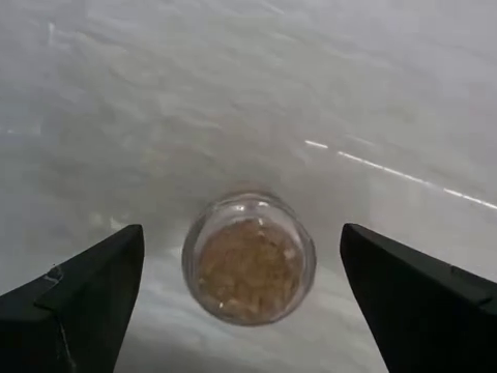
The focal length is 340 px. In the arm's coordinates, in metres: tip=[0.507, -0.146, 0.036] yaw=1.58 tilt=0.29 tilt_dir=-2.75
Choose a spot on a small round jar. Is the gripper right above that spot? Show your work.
Small round jar: pixel (250, 266)
Going straight down, the gripper lands at: (252, 238)
Gap right in the picture ≈ 0.000 m
Gap up in the picture ≈ -0.010 m
Picture right, in the arm's axes = (cos(yaw), sin(yaw)) = (cos(1.58), sin(1.58)) = (-0.009, 1.000)
Picture up, in the arm's axes = (-sin(yaw), cos(yaw)) = (-1.000, -0.009)
Move = gap right · picture right + gap up · picture up = 0.000 · (-0.009, 1.000) + (-0.010) · (-1.000, -0.009) = (0.010, 0.000) m
Target = tip + move = (0.507, -0.146) + (0.010, 0.000) = (0.517, -0.146) m
Distance to move = √(0.010² + 0.000²) = 0.010 m
Lined up (within 0.02 m)? 0.010 < 0.02, so yes
